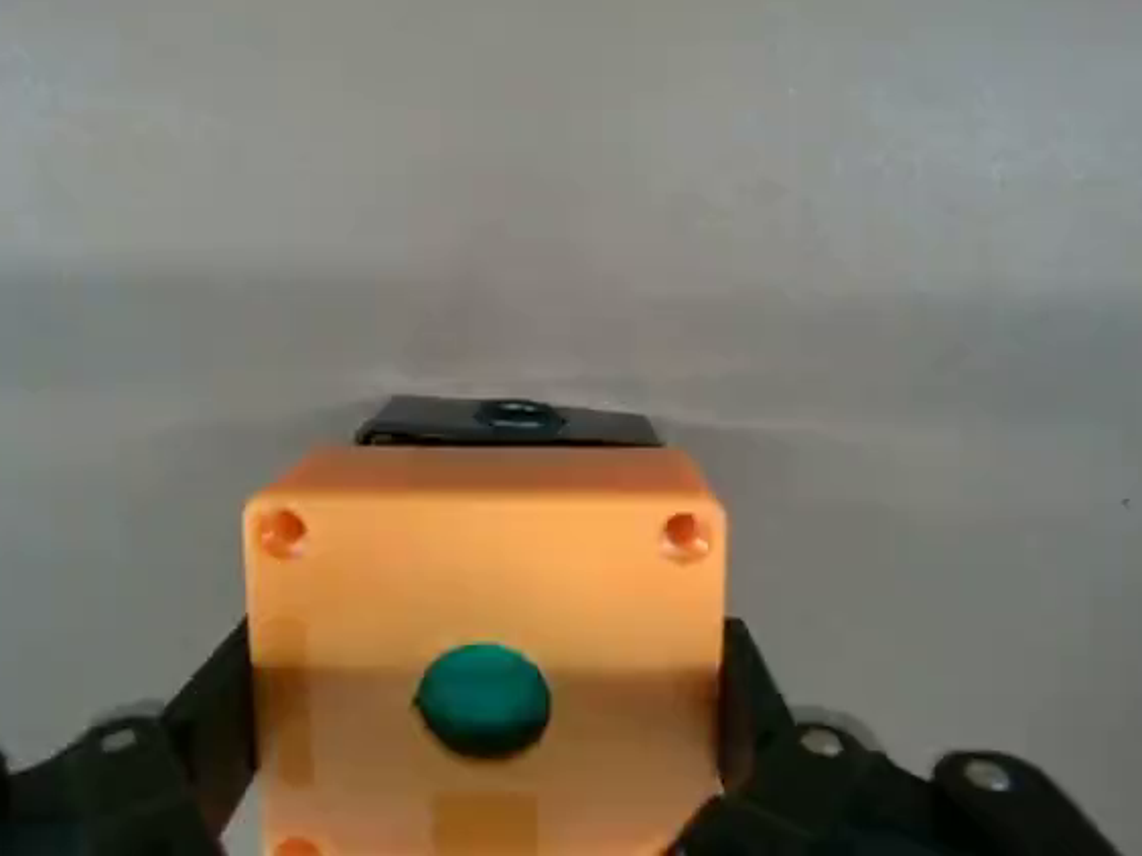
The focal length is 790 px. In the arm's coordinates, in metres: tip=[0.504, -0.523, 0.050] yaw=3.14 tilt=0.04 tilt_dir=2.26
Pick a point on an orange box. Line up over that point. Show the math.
Orange box: at (378, 593)
Where the gripper would land: (499, 635)
Error right in the picture: about -0.018 m
Error up in the picture: about 0.022 m
Picture right, in the arm's axes = (cos(yaw), sin(yaw)) = (cos(3.14), sin(3.14)) = (-1.000, 0.002)
Picture up, in the arm's axes = (-sin(yaw), cos(yaw)) = (-0.002, -1.000)
Move = error right * picture right + error up * picture up = -0.018 * (-1.000, 0.002) + 0.022 * (-0.002, -1.000) = (0.018, -0.022) m
New position = tip + move = (0.504, -0.523) + (0.018, -0.022) = (0.522, -0.545) m
Length of the move = sqrt(0.018^2 + (-0.022)^2) = 0.028 m
Lined up before the move (within 0.02 m)? 0.028 >= 0.02, so no
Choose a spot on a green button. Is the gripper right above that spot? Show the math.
Green button: at (481, 700)
Where the gripper would land: (499, 635)
Error right in the picture: about -0.002 m
Error up in the picture: about 0.004 m
Picture right, in the arm's axes = (cos(yaw), sin(yaw)) = (cos(3.14), sin(3.14)) = (-1.000, 0.002)
Picture up, in the arm's axes = (-sin(yaw), cos(yaw)) = (-0.002, -1.000)
Move = error right * picture right + error up * picture up = -0.002 * (-1.000, 0.002) + 0.004 * (-0.002, -1.000) = (0.002, -0.004) m
New position = tip + move = (0.504, -0.523) + (0.002, -0.004) = (0.506, -0.527) m
Length of the move = sqrt(0.002^2 + (-0.004)^2) = 0.004 m
Lined up (within 0.02 m)? 0.004 < 0.02, so yes
